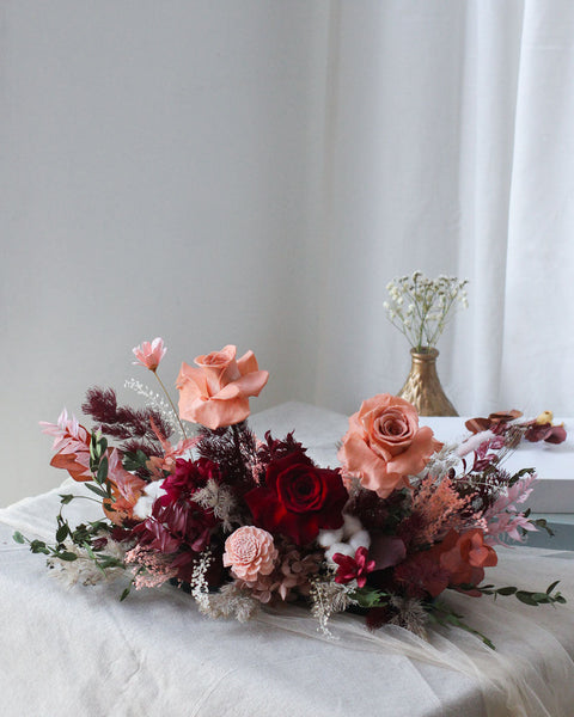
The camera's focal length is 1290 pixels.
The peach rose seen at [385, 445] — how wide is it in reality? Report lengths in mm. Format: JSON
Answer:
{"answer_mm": 69}
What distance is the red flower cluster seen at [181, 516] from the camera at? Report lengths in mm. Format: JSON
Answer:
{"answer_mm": 959}
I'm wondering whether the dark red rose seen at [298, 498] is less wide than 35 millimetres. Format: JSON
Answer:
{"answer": false}
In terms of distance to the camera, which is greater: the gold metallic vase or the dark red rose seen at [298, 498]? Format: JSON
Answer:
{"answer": "gold metallic vase"}
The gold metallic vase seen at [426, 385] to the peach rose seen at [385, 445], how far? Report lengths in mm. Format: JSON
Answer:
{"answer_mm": 724}
